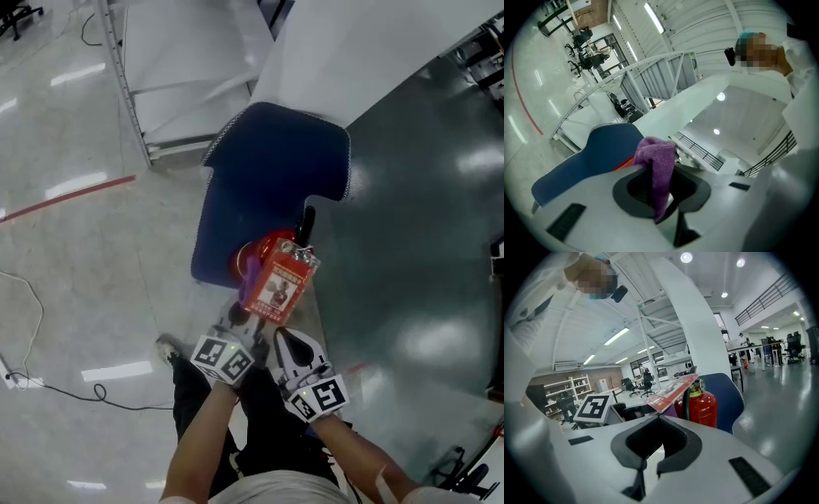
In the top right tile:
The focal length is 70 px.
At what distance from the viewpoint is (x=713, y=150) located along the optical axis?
5010 mm

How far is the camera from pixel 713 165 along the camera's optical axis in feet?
14.295

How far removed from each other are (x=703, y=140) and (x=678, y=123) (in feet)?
21.215

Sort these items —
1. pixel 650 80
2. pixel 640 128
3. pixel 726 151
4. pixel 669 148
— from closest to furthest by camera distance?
pixel 669 148
pixel 640 128
pixel 650 80
pixel 726 151

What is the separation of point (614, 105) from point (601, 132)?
1243mm

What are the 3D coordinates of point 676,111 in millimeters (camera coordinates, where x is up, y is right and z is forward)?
(134, 145, 632)

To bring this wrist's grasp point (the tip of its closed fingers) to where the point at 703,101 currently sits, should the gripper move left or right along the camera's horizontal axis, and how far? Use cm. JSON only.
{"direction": "right", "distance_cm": 48.6}

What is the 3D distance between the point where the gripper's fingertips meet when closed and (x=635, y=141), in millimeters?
376

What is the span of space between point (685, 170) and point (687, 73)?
128.4cm

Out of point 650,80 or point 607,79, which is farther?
point 650,80

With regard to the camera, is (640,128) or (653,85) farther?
(653,85)

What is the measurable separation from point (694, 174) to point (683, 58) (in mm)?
1299

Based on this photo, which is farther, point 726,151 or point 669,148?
point 726,151

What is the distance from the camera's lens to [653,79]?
108.6 centimetres

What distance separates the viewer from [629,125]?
17.67 inches

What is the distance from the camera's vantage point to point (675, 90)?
0.782 metres

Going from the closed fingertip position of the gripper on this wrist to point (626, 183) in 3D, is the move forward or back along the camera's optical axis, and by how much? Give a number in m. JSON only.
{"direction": "back", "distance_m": 0.059}

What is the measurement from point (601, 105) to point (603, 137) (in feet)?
1.911

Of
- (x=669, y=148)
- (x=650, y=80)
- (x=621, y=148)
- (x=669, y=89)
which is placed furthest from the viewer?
(x=650, y=80)

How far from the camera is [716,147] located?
16.474ft

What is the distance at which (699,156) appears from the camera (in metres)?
5.291

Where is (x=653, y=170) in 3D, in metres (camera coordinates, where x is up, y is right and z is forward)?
(-0.053, -0.008, 0.083)

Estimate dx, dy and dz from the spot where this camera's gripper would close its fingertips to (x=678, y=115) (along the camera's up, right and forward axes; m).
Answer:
(0.151, 0.150, 0.541)

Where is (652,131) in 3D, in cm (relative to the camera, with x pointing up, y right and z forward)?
(-4.4, -6.4, 59.0)

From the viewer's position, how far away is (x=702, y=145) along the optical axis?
5.685m

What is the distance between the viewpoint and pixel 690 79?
0.985 meters

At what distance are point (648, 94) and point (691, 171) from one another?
5.847 ft
